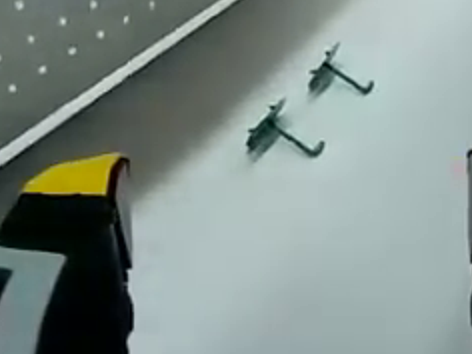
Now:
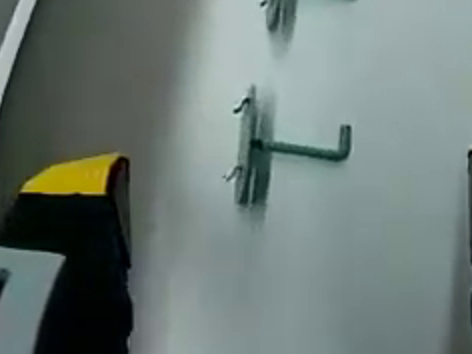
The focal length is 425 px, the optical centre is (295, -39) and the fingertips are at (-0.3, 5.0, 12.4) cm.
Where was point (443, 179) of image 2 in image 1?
[385, 191]
